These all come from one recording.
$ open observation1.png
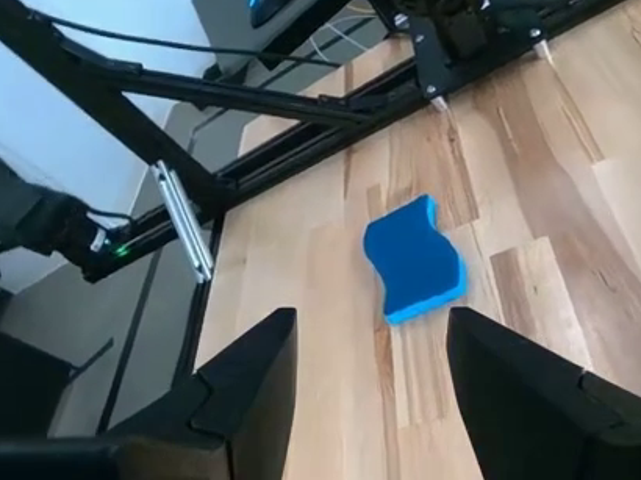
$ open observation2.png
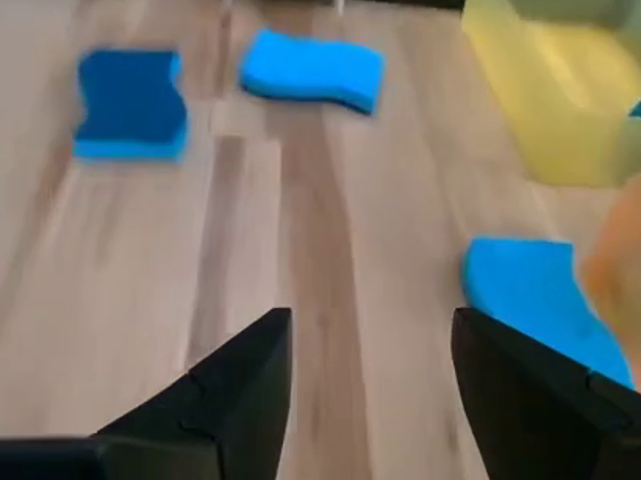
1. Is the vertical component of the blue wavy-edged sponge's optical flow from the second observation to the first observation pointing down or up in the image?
Down.
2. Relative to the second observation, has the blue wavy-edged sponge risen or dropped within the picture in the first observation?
Dropped.
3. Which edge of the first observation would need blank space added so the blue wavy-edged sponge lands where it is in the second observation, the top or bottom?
Bottom.
